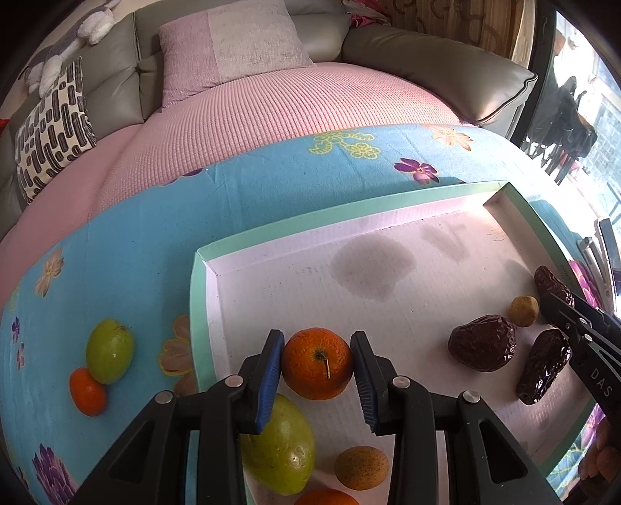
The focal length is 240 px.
Measure how far the spot at (281, 295) and the spot at (452, 105) are from each other. [inches] Number only.

20.9

Does the camera see the spot at (391, 231) at a greater distance than the spot at (501, 378)? Answer yes or no.

Yes

Between the spot at (287, 163) and the spot at (281, 295), which is at greater depth?

spot at (287, 163)

What depth would a depth sensor at the camera report for the spot at (507, 236) (inches)? Number only.

6.8

How far back from the lens is the spot at (452, 105) (inches)? Number only.

13.8

i need the depth for the spot at (411, 438)
[inches] Number only.

1.9

